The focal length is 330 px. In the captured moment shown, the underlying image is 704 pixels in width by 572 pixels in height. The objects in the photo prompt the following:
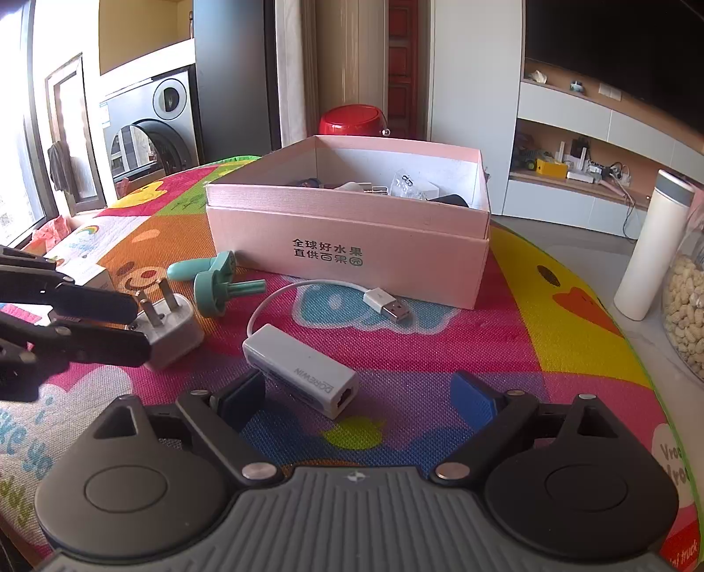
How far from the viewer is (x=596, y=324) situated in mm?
207

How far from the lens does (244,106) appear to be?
3.463 feet

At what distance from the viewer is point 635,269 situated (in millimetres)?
348

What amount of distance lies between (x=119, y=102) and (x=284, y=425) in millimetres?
1673

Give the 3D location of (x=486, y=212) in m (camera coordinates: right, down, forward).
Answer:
(0.071, -0.046, 0.165)

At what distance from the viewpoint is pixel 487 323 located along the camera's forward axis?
0.193 m

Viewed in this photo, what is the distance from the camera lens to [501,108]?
4.245 ft

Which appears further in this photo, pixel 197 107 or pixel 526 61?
pixel 526 61

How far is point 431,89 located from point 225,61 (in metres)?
0.944

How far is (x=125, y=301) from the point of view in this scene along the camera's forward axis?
0.155m

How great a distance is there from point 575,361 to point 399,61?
6.034 feet

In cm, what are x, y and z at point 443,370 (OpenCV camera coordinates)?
(4.6, 3.9, 16.6)

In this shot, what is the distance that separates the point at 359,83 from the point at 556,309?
4.600 feet

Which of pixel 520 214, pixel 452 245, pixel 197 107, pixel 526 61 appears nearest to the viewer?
pixel 452 245

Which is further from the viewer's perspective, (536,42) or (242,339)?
(536,42)

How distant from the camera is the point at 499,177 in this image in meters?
1.509

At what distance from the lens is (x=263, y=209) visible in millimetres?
207

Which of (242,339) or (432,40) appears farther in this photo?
(432,40)

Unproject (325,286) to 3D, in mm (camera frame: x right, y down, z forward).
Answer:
(-21, -8, 226)

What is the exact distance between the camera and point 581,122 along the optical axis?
123.6 centimetres

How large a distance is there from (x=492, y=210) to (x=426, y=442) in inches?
68.42

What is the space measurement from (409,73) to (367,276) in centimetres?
176.5

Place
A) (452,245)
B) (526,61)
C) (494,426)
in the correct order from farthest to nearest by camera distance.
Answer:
(526,61) → (452,245) → (494,426)
